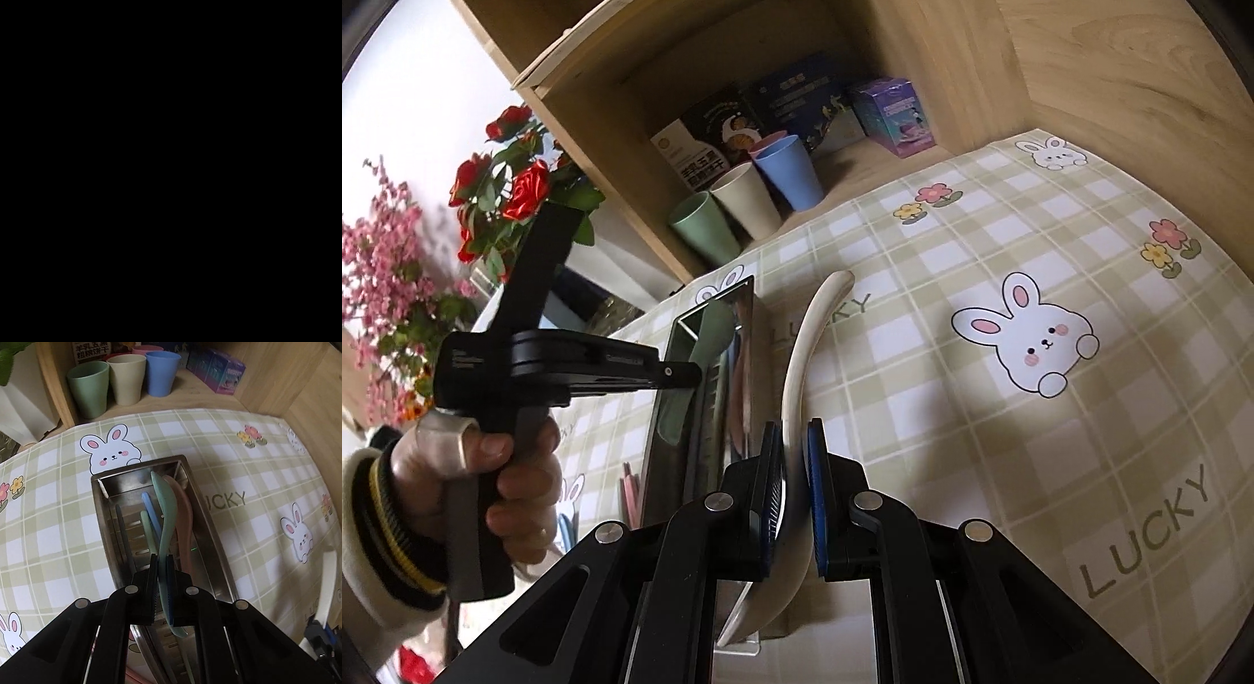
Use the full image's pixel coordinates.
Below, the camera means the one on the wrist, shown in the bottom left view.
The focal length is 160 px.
How far is the steel utensil tray seen at (217, 552) from me, looking through this camera, in cm? Reply in plain English.
The z-distance from the camera to the steel utensil tray seen at (217, 552) is 13.4 cm.
Give the depth of the green spoon seen at (166, 511) relative to the camera. Use cm. Reply in plain English.
The green spoon seen at (166, 511) is at a depth of 13.1 cm.
Tell me how far into the scene the surface at (244, 533) sits, measured from the camera. Use cm. Reply in plain English.
From the viewpoint of this photo, the surface at (244, 533) is 18.8 cm away.
How far does the pink spoon seen at (184, 513) sit from the surface at (244, 533), in cm? Reply in plain English.
The direct distance between the surface at (244, 533) and the pink spoon seen at (184, 513) works out to 9.1 cm.
What's nearer the camera in this picture, the surface at (142, 611) or the surface at (279, 617)? Reply in plain English.
Comparing how far the surface at (142, 611) and the surface at (279, 617) are from the camera, the nearer is the surface at (142, 611).
The surface at (57, 490) is how far from the camera, in cm? Reply in plain English.
The camera sees the surface at (57, 490) at a depth of 16.7 cm.
